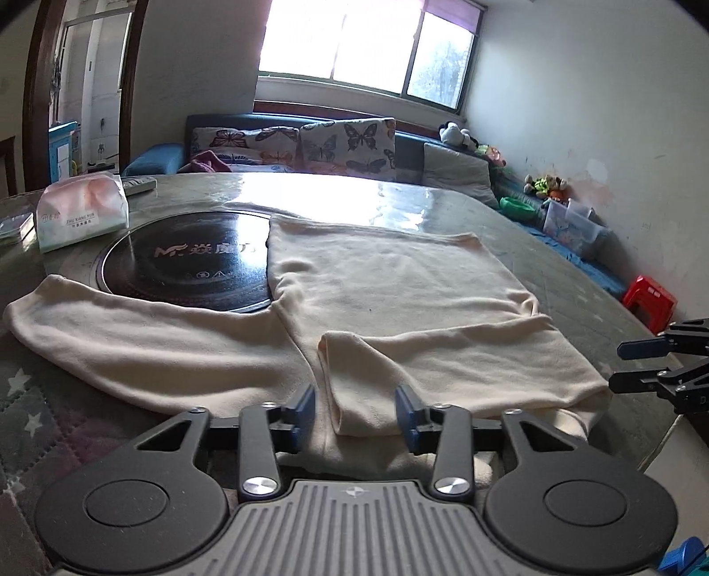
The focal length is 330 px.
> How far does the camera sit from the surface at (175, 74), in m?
1.332 m
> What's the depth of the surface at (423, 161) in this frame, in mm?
2146 mm
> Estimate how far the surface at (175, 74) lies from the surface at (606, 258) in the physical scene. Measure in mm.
3000 mm
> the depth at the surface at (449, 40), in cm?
232.3 cm
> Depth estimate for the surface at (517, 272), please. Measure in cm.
43.0 cm
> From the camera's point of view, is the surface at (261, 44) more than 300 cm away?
nope
